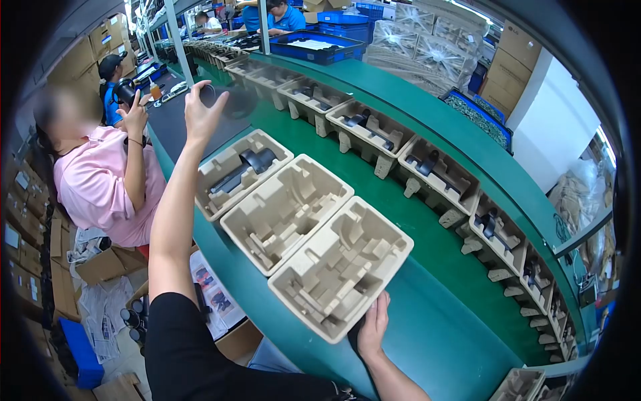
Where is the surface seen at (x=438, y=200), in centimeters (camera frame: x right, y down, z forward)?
(31.6, -1.0, 46.4)

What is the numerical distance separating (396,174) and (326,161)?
209 mm

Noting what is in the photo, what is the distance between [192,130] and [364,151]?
0.44 m

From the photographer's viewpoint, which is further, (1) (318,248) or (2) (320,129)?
(2) (320,129)

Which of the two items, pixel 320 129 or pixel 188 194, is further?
pixel 320 129

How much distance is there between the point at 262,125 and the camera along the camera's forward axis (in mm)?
711

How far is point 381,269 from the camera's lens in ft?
1.04

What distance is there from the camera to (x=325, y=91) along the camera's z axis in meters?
0.61

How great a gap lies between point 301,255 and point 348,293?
4.06 inches

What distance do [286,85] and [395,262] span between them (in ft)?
2.06

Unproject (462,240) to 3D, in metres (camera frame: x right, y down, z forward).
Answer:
(0.396, 0.098, 0.448)

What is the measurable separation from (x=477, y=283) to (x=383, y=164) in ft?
1.39

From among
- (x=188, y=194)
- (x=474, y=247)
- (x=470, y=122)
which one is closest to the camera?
(x=188, y=194)

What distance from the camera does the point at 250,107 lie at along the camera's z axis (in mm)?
723

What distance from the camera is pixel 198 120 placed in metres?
0.29

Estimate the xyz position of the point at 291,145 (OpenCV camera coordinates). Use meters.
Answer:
(-0.082, -0.191, 0.648)

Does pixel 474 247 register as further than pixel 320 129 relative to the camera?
No

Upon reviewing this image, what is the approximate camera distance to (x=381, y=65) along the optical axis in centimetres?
154.1

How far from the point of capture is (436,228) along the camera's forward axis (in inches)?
19.01

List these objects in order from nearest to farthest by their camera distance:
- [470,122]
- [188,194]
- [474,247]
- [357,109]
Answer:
[188,194]
[474,247]
[357,109]
[470,122]

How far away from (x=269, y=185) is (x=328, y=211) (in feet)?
0.41

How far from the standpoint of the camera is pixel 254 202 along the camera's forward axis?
0.37 metres

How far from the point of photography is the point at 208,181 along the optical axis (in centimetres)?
45.4
